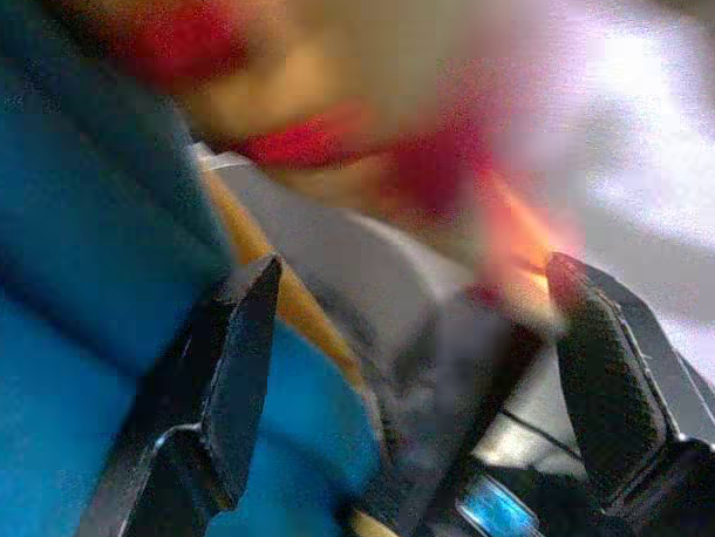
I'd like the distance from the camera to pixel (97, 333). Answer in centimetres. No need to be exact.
7 centimetres

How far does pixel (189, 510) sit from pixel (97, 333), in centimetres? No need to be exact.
3 centimetres

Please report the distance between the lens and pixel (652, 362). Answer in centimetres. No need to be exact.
7 centimetres

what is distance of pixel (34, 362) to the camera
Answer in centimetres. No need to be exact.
7 centimetres

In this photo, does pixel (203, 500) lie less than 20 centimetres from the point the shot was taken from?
yes

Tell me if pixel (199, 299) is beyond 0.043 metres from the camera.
yes

